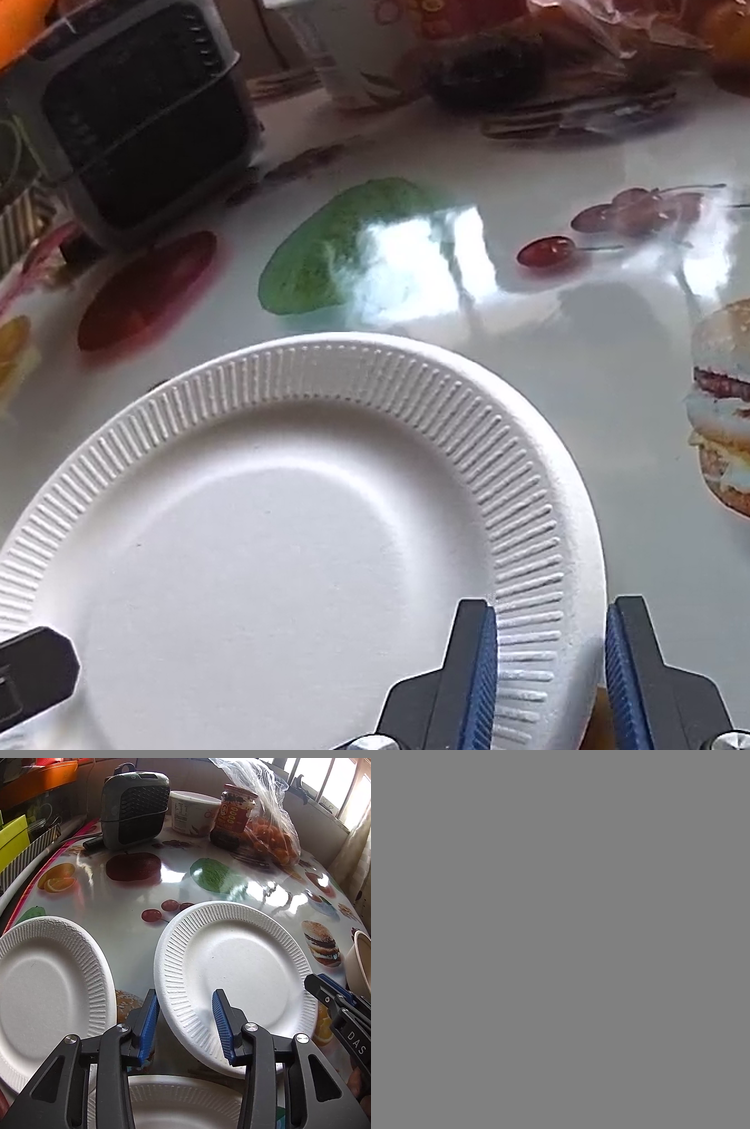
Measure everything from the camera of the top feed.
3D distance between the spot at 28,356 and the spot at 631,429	315 mm
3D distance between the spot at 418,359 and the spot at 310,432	38 mm
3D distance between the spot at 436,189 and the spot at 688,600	205 mm
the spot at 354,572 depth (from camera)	157 mm
